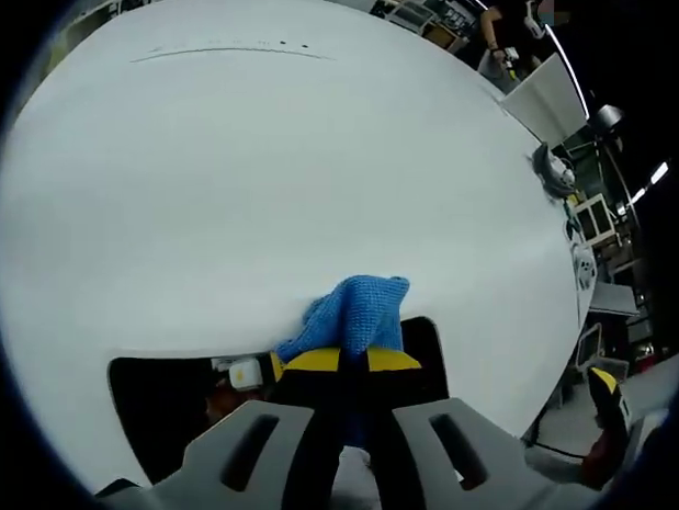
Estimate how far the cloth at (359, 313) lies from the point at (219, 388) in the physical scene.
About 0.089 meters apart.
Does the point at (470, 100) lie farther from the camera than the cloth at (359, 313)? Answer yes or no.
yes
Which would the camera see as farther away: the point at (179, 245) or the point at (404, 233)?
Farther: the point at (404, 233)
